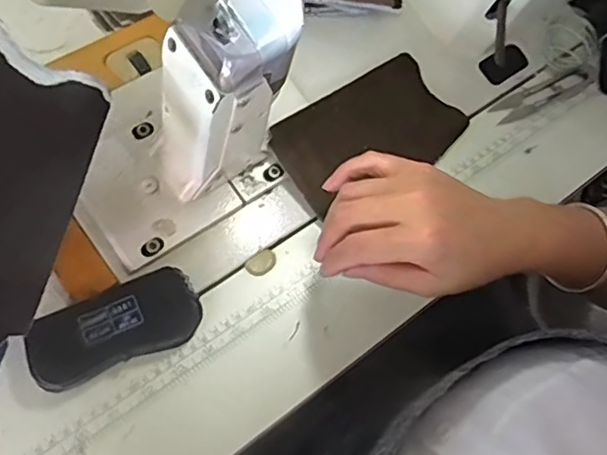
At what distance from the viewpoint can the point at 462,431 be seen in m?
0.320

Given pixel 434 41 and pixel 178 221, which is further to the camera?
pixel 434 41

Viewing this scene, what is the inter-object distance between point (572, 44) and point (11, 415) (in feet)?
1.928

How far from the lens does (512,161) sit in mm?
535

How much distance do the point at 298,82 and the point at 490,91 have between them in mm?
185

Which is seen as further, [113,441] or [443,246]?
[113,441]

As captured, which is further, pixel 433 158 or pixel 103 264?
pixel 433 158

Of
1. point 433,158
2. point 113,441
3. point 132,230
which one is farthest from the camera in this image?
point 433,158

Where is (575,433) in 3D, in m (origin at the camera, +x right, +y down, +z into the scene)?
(0.132, 0.100, 0.287)

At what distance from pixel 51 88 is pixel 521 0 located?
37.1cm

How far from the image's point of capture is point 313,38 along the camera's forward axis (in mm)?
528

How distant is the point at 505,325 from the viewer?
0.579m

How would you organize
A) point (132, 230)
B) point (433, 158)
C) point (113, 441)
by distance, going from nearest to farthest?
point (113, 441)
point (132, 230)
point (433, 158)

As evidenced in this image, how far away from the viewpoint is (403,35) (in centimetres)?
55.0

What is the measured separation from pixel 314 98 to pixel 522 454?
332mm

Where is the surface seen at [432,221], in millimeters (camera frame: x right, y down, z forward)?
(78, -3, 357)

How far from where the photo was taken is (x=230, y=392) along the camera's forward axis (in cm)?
42.6

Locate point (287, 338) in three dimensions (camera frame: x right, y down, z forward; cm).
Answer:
(-1.2, 8.4, 44.6)

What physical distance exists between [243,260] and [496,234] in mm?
191

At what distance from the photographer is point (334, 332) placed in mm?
452

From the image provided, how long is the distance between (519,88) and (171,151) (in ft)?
1.103

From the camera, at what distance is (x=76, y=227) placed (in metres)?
0.447

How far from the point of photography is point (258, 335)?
0.445 metres
